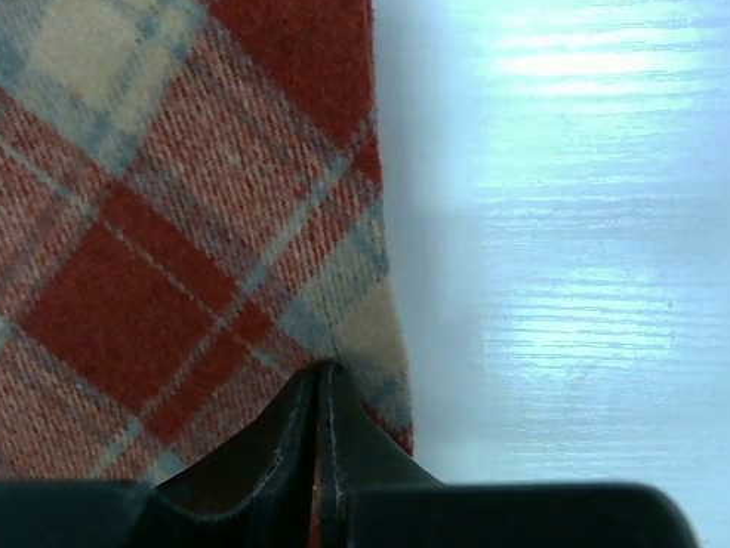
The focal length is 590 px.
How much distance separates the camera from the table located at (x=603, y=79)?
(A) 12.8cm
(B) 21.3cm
(A) 12.8cm
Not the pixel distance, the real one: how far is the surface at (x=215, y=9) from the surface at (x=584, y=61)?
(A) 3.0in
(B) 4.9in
(A) 3.0in
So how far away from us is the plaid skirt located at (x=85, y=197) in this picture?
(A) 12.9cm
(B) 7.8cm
(A) 12.9cm
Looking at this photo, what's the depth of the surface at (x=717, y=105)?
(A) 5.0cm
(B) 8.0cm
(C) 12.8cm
(C) 12.8cm
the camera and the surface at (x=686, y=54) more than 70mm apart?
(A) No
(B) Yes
(B) Yes
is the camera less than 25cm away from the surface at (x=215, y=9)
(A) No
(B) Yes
(B) Yes
